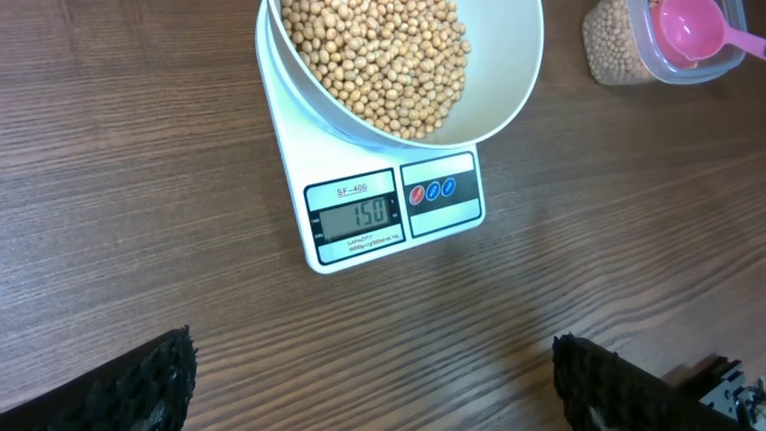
Could you tell me the width of the display (inches)? Just the number.
0.8

What's the real length of the display, longest dimension (inches)? Just the number.
1.9

Work out which of the display and the pink scoop at (698, 31) is closer to the camera.
display

please estimate depth for the scale
(Unit: inches) Just the number.
11.0

